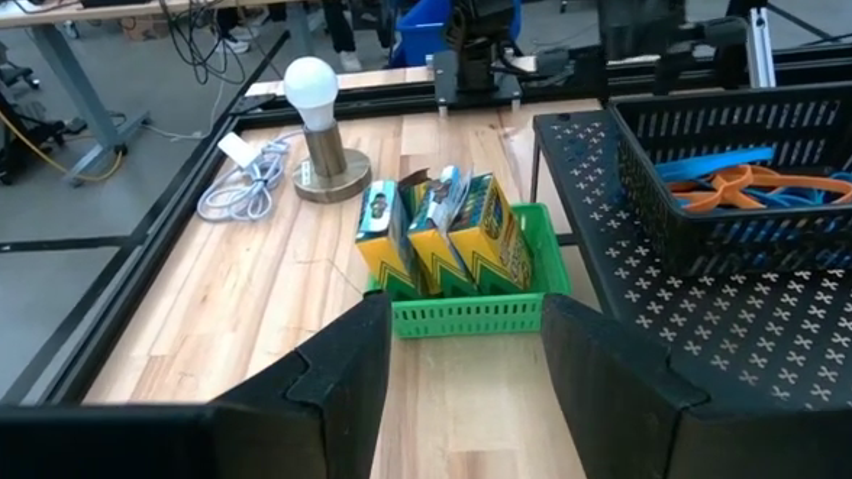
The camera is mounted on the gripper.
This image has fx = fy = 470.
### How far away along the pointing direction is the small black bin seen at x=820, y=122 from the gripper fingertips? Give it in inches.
~7.5 in

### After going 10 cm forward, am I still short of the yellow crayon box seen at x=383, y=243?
yes

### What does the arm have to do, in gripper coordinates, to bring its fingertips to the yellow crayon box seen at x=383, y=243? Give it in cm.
left by 4.3 cm; down by 6.7 cm; forward by 22.3 cm

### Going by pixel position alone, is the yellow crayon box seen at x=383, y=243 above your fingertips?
yes

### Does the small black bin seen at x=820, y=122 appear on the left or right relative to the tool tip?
right

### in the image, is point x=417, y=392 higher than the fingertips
no

